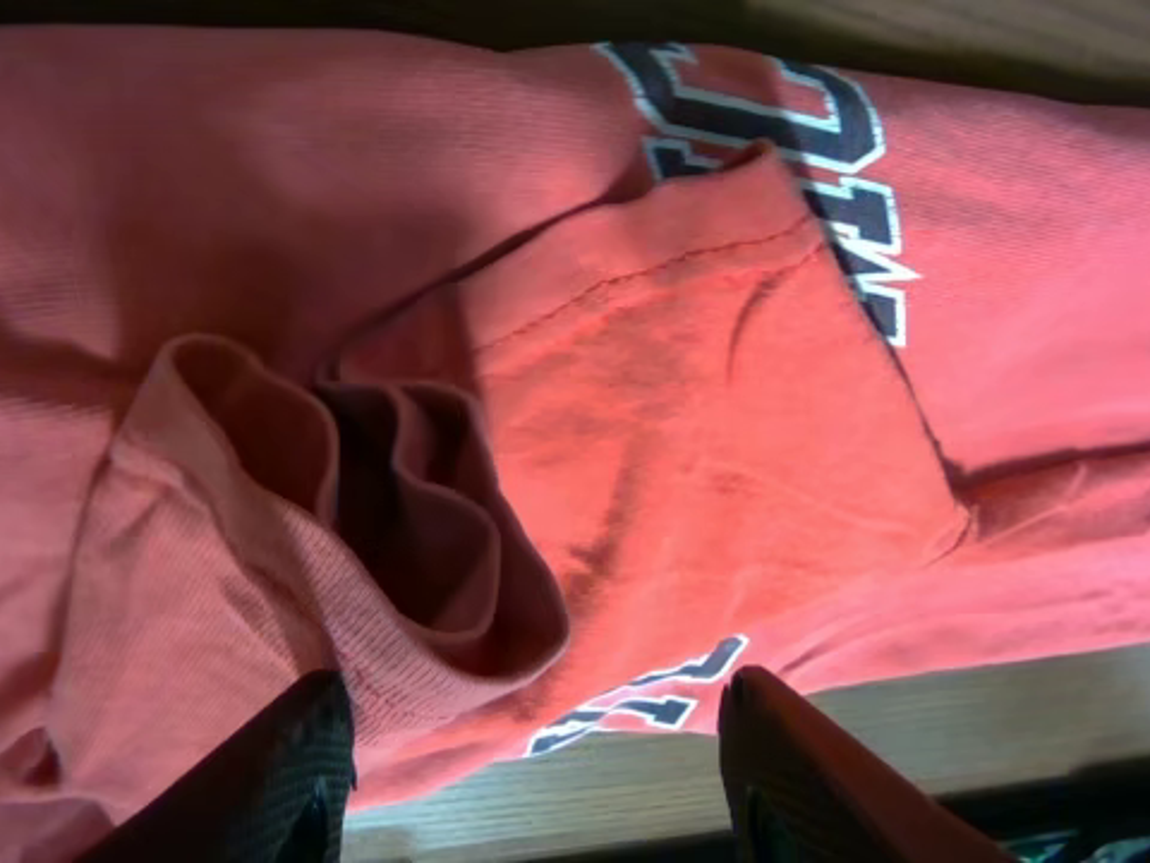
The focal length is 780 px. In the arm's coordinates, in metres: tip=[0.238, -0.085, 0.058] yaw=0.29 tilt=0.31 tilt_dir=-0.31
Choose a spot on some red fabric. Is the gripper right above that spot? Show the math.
Red fabric: at (317, 276)
Where the gripper would land: (441, 403)
Offset right in the image ≈ -0.019 m
Offset up in the image ≈ 0.029 m
Image right, in the arm's axes = (cos(yaw), sin(yaw)) = (cos(0.29), sin(0.29)) = (0.958, 0.286)
Image up, in the arm's axes = (-sin(yaw), cos(yaw)) = (-0.286, 0.958)
Move = offset right × image right + offset up × image up = -0.019 × (0.958, 0.286) + 0.029 × (-0.286, 0.958) = (-0.026, 0.022) m
Target = tip + move = (0.238, -0.085) + (-0.026, 0.022) = (0.212, -0.063) m
Distance to move = √((-0.026)² + 0.022²) = 0.034 m
Lined up (within 0.02 m)? 0.034 ≥ 0.02, so no
